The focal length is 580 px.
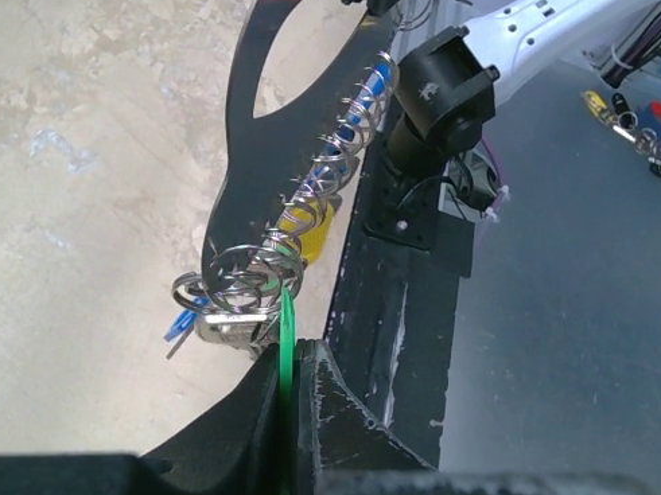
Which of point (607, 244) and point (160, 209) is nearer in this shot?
point (160, 209)

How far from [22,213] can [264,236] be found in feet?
1.321

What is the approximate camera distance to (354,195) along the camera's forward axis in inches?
22.53

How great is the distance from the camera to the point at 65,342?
437 mm

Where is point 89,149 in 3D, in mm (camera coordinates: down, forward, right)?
(-87, 518, -216)

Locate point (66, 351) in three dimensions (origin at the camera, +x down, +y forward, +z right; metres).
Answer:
(0.078, 0.434, -0.199)

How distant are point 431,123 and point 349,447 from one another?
43.1cm

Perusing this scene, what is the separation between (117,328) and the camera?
45.2 centimetres

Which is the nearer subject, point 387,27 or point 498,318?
point 387,27

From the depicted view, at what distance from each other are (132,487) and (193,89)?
589 millimetres

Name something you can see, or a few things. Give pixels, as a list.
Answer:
- green tag (286, 331)

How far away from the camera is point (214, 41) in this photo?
2.036 feet

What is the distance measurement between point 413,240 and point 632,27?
0.437 meters

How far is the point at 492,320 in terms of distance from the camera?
54.2 cm

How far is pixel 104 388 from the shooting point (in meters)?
0.430

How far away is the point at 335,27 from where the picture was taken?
26.57 inches

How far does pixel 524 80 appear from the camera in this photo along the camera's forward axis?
488 mm

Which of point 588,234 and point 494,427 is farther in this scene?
point 588,234
